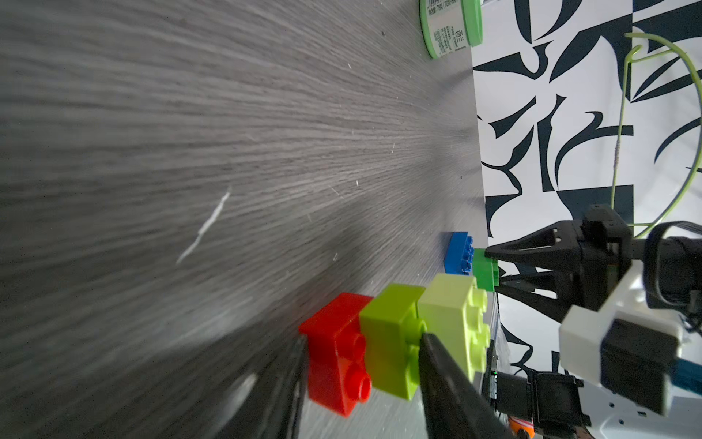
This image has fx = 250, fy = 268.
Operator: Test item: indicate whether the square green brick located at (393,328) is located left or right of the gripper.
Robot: Right.
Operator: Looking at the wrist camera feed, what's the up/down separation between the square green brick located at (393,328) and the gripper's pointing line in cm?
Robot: 1.6 cm up.
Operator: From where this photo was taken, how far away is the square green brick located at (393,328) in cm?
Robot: Approximately 8.6 cm.
